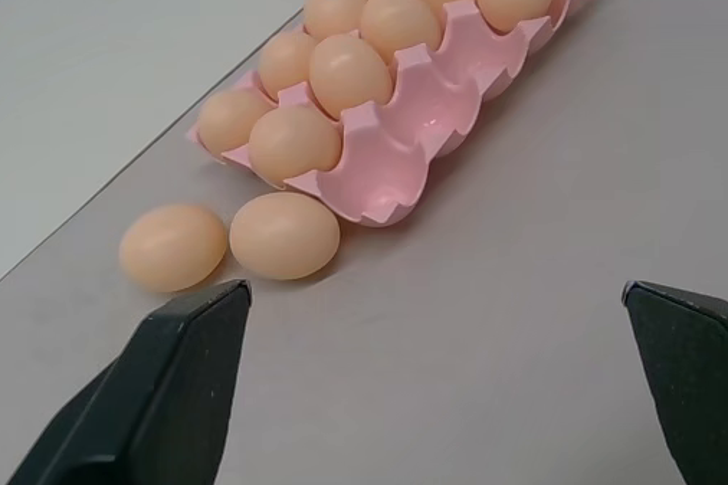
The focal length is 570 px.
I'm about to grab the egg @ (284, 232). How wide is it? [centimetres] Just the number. 4.7
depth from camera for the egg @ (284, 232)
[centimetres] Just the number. 23.8
